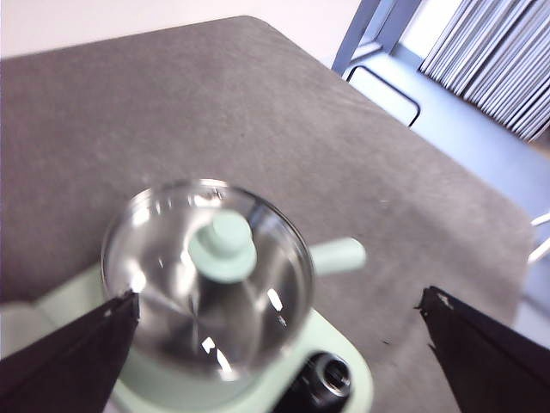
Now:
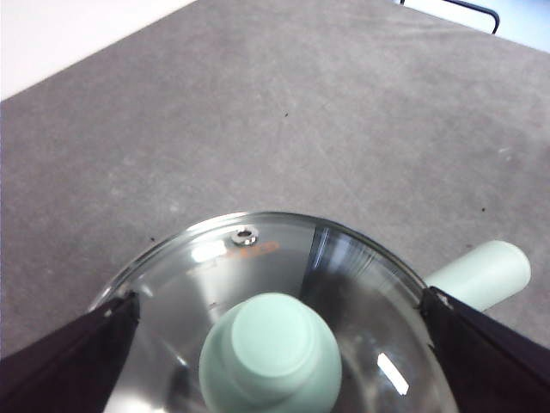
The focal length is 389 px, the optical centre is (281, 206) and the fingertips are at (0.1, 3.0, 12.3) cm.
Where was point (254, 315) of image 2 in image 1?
[224, 221]
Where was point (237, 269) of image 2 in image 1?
[205, 215]
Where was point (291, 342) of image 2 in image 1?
[240, 234]
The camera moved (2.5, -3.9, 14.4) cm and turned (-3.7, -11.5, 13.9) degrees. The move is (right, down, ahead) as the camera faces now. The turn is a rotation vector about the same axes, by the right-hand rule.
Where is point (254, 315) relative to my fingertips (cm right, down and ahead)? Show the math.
Same point in image 1: (224, 221)
Lens distortion: small
Corrected for the turn = (224, 221) rotated by (3.7, 11.5, -13.9) degrees = (304, 200)
Parallax in y = 200 - 315 = -115 px
Pixels from centre = 200 - 206 = -6 px
Depth = (focal length * move down - pixels from centre * move ahead) / parallax = (389 * (-3.9) - (-6) * 14.4) / (-115) = (-1517.1 - (-86.4)) / (-115) = -1430.7 / (-115) = 12.4 cm
Right of the camera = (x - centre x) * depth / focal length = (254 - 281) * 12.4 / 389 = -0.9 cm
Down from the camera = (y - centre y) * depth / focal length = (315 - 206) * 12.4 / 389 = 3.5 cm
Offset = (right, down, depth) - fingertips = (-0.9, 3.5, 12.4) - (0.1, 3.0, 12.3) = (-1.0, 0.5, 0.1) cm
Would closing now pinch that exact spot? yes
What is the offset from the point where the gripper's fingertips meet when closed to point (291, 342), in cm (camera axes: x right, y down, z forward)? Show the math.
Same point in image 1: (240, 234)
Lens distortion: small
Corrected for the turn = (240, 234) rotated by (3.7, 11.5, -13.9) degrees = (322, 209)
Parallax in y = 209 - 342 = -133 px
Pixels from centre = 209 - 206 = 3 px
Depth = (focal length * move down - pixels from centre * move ahead) / parallax = (389 * (-3.9) - 3 * 14.4) / (-133) = (-1517.1 - 43.2) / (-133) = -1560.3 / (-133) = 11.7 cm
Right of the camera = (x - centre x) * depth / focal length = (291 - 281) * 11.7 / 389 = 0.3 cm
Down from the camera = (y - centre y) * depth / focal length = (342 - 206) * 11.7 / 389 = 4.1 cm
Offset = (right, down, depth) - fingertips = (0.3, 4.1, 11.7) - (0.1, 3.0, 12.3) = (0.2, 1.1, -0.6) cm
Would closing now pinch that exact spot? yes
